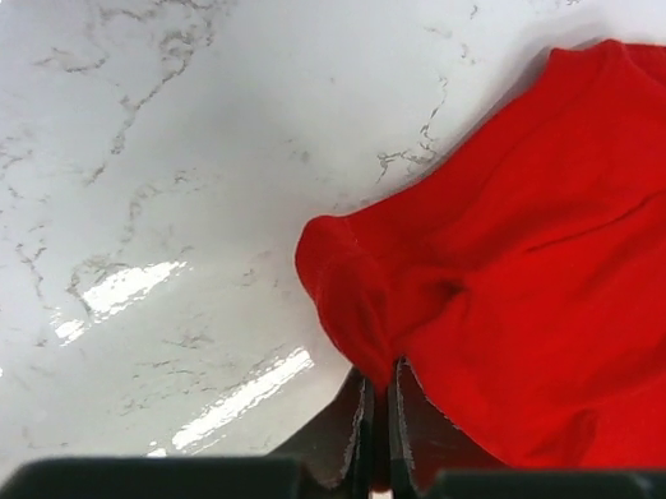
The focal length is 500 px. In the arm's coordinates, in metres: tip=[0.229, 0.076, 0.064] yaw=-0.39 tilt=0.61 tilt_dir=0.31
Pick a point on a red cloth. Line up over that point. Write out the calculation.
Red cloth: at (572, 282)
Where the gripper would land: (314, 291)
Offset right in the picture ~ 0.129 m
Offset up in the picture ~ -0.022 m
Picture right, in the arm's axes = (cos(yaw), sin(yaw)) = (cos(-0.39), sin(-0.39)) = (0.925, -0.380)
Picture up, in the arm's axes = (-sin(yaw), cos(yaw)) = (0.380, 0.925)
Move = offset right * picture right + offset up * picture up = 0.129 * (0.925, -0.380) + (-0.022) * (0.380, 0.925) = (0.111, -0.069) m
Target = tip + move = (0.229, 0.076) + (0.111, -0.069) = (0.340, 0.007) m
Length of the move = sqrt(0.111**2 + (-0.069)**2) = 0.131 m
Lined up before the move (within 0.02 m)? 0.131 >= 0.02, so no
